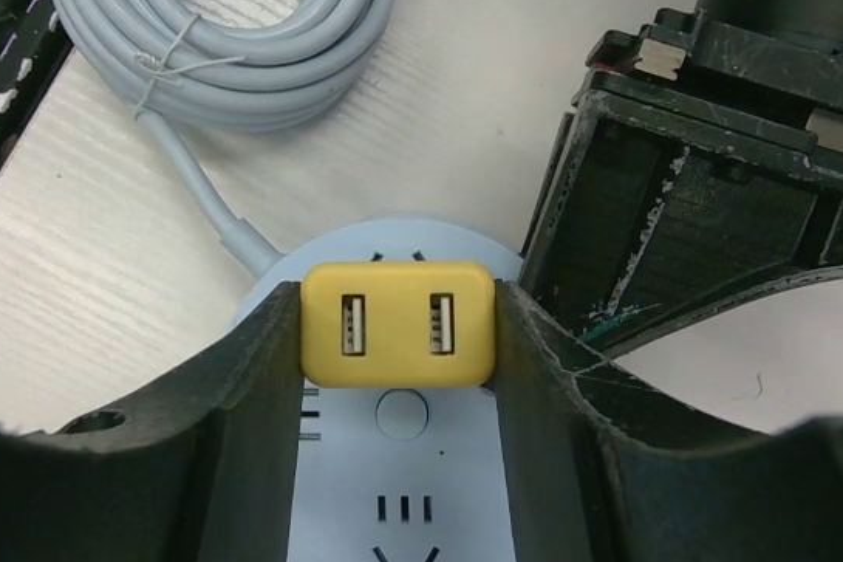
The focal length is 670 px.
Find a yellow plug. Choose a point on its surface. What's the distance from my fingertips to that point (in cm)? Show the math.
Where the fingertips would meet: pixel (399, 293), depth ≈ 15.0 cm
Yellow plug: pixel (398, 316), depth ≈ 13.5 cm
Ahead = object depth − fingertip depth = 13.5 − 15.0 = -1.5 cm
Right of the fingertips ≈ 0.0 cm
Down from the fingertips ≈ 0.3 cm
Straight-line distance = √(ahead² + right² + down²) = √((-1.5)² + 0.0² + 0.3²) = 1.5 cm
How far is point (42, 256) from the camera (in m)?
0.228
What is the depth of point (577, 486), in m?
0.073
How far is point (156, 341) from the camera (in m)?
0.236
